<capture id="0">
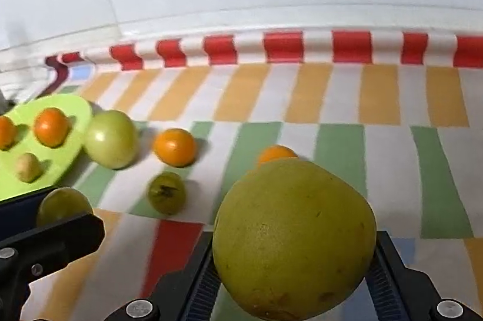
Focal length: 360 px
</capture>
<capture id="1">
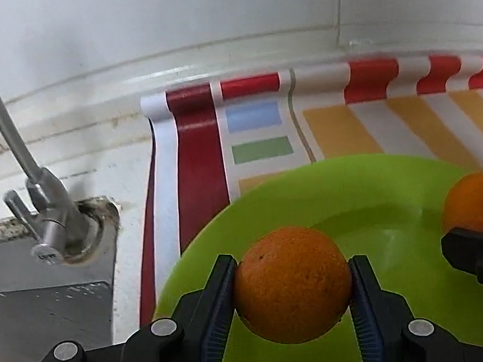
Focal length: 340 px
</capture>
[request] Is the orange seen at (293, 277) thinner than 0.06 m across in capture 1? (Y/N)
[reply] Y.
